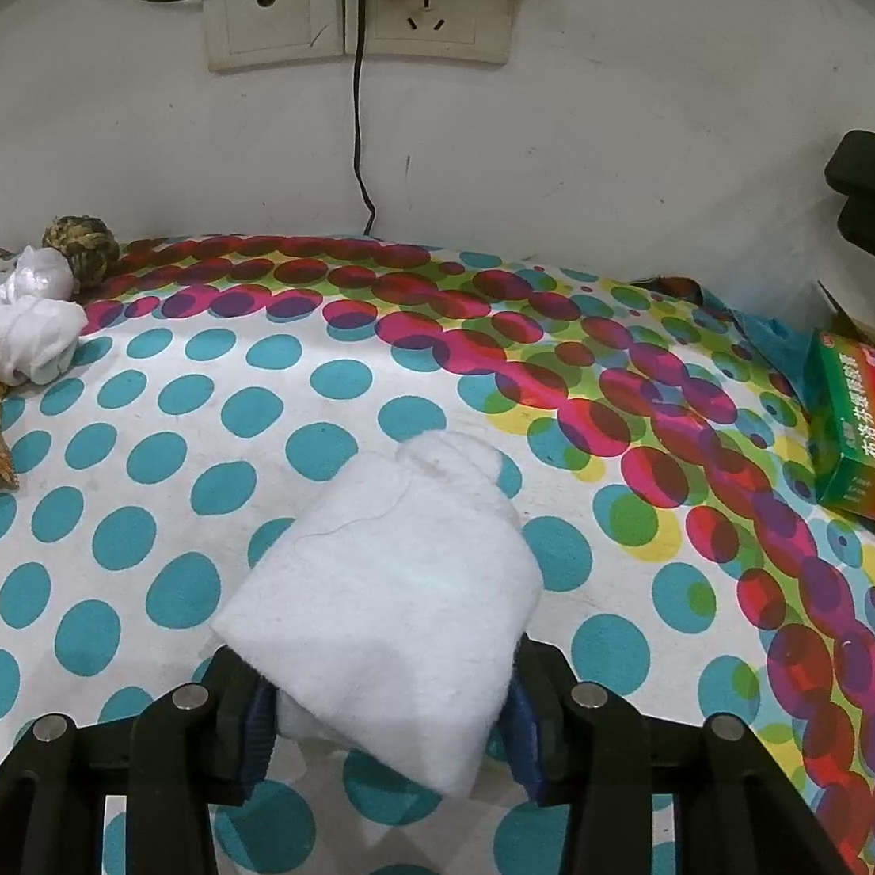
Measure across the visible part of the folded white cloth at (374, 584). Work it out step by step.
Real size: about 5.1 cm
Endpoints: (271, 545), (520, 639)
Size in the image = sqrt((520 - 271)^2 + (639 - 545)^2) = 266 px
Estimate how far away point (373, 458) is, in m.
0.10
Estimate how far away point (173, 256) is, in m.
0.27
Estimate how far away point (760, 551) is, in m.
0.14
